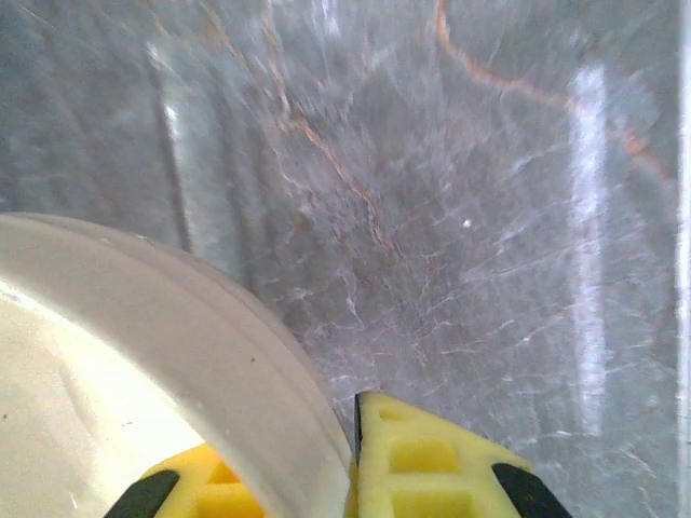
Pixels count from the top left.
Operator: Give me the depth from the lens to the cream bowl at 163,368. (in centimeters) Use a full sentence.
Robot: The distance from the camera to the cream bowl at 163,368 is 5.1cm.
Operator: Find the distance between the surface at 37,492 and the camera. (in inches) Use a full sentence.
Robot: From where the picture was taken, the surface at 37,492 is about 4.1in away.
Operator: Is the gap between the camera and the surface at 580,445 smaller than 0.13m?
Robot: No
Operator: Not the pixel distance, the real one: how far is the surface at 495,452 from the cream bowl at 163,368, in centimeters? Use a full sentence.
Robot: Measured point to point, the surface at 495,452 and the cream bowl at 163,368 are 5.0cm apart.
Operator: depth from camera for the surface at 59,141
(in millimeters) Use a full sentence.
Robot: Seen from the camera, the surface at 59,141 lies at a depth of 183mm.
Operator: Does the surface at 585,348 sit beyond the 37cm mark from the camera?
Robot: No
